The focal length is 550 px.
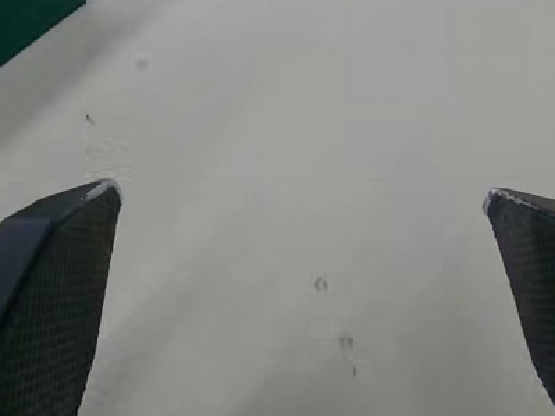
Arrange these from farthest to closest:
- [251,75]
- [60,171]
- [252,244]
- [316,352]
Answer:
[251,75]
[60,171]
[252,244]
[316,352]

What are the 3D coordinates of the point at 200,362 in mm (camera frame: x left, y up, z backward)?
(19, -37, -134)

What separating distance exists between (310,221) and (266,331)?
36mm

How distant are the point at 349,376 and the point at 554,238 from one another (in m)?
0.064

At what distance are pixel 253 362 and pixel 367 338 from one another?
0.028 metres

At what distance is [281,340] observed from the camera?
0.137 metres

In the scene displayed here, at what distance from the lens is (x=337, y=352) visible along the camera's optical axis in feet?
0.439

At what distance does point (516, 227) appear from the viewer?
94mm

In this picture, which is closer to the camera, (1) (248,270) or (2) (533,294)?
(2) (533,294)

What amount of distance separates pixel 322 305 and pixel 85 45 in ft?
0.528

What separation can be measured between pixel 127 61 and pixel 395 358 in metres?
0.158

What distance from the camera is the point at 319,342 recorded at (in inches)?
5.36

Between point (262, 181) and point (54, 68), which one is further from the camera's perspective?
point (54, 68)

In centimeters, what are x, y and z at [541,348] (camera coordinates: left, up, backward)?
(-4.1, -2.2, -8.7)

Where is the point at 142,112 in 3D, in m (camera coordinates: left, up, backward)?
(0.050, 0.035, -0.198)

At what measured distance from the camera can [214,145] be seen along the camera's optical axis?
184 millimetres

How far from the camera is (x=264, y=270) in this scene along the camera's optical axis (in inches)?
5.91

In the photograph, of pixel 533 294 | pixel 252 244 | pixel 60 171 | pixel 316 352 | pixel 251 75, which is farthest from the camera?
pixel 251 75

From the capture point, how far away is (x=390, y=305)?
0.456 ft

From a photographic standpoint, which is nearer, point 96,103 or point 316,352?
point 316,352

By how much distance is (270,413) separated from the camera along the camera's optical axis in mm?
127

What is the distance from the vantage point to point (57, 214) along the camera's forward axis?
0.075 metres

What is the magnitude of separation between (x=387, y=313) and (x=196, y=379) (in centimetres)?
4.9
